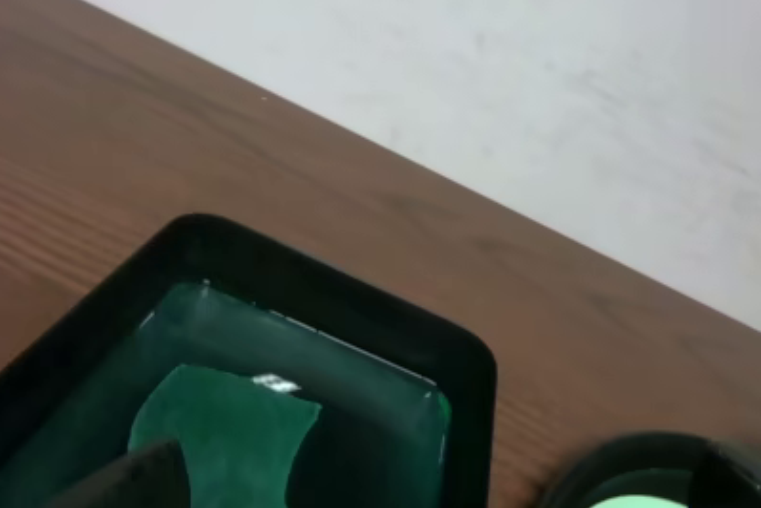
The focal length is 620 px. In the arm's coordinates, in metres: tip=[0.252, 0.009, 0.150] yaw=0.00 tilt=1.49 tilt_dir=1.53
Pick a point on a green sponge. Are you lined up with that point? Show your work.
Green sponge: at (239, 424)
Spot straight below the gripper: below the image
Error right in the image ~ -0.025 m
Error up in the image ~ 0.110 m
Image right, in the arm's axes = (cos(yaw), sin(yaw)) = (cos(0.00), sin(0.00)) = (1.000, 0.000)
Image up, in the arm's axes = (-sin(yaw), cos(yaw)) = (0.000, 1.000)
Move = error right * image right + error up * image up = -0.025 * (1.000, 0.000) + 0.110 * (0.000, 1.000) = (-0.025, 0.110) m
New position = tip + move = (0.252, 0.009) + (-0.025, 0.110) = (0.227, 0.119) m
Length of the move = sqrt((-0.025)**2 + 0.110**2) = 0.113 m
Lined up (within 0.02 m)? 0.113 >= 0.02, so no
